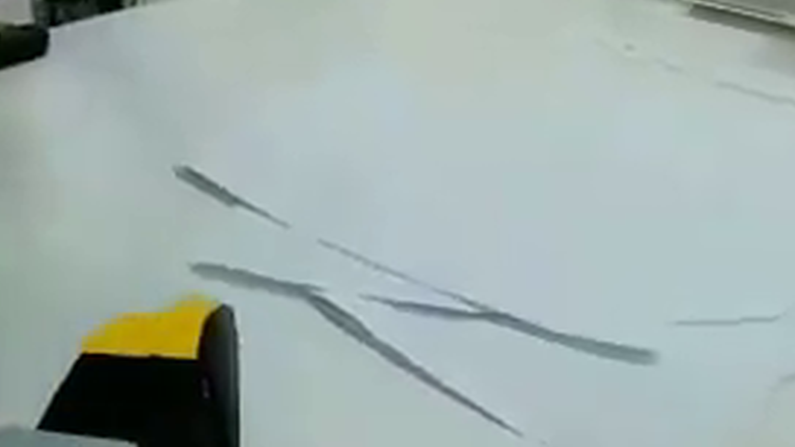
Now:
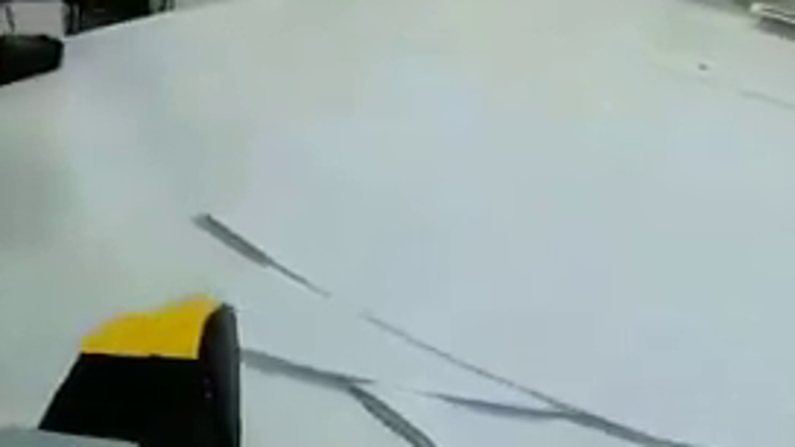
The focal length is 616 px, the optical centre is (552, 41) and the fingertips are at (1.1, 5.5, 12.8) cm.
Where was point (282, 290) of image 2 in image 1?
[250, 224]
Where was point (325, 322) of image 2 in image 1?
[285, 246]
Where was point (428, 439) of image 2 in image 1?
[374, 335]
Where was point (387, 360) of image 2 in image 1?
[340, 275]
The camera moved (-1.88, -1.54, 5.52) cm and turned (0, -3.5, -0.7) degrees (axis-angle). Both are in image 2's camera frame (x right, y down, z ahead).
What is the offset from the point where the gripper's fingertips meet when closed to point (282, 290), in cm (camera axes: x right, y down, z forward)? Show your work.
In image 1: (250, 224)
Lens distortion: too large to triangulate
Depth by eye ≈ 23.8 cm
Right of the camera ≈ -12.0 cm
Down from the camera ≈ 11.1 cm
From the fingertips = (right, down, depth) - fingertips = (-12.0, 11.1, 23.8) - (1.1, 5.5, 12.8) = (-13.1, 5.6, 11.0) cm
Between the fingers? no
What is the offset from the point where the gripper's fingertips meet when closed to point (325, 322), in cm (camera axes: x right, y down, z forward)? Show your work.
In image 1: (285, 246)
Lens distortion: too large to triangulate
Depth by eye ≈ 22.4 cm
Right of the camera ≈ -9.4 cm
Down from the camera ≈ 11.7 cm
From the fingertips = (right, down, depth) - fingertips = (-9.4, 11.7, 22.4) - (1.1, 5.5, 12.8) = (-10.5, 6.2, 9.6) cm
Between the fingers? no
